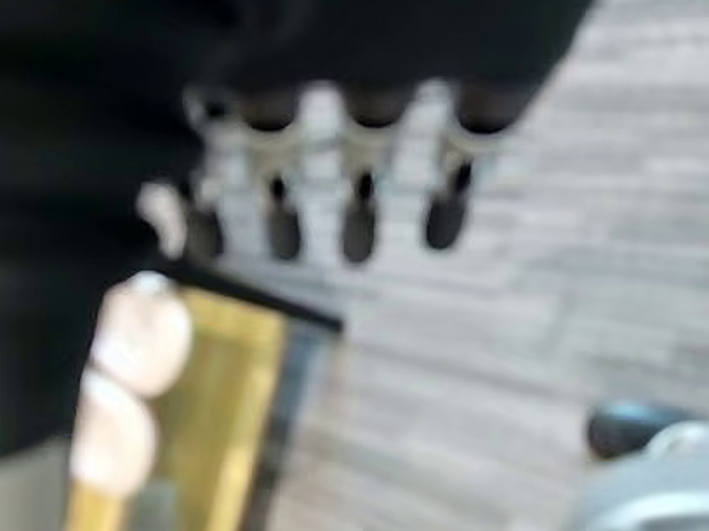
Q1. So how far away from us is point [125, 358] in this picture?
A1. That's 43.8cm.

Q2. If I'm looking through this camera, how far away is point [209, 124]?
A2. I'd say 15.8cm.

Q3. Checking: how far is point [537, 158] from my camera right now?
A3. Close to 66.3cm.

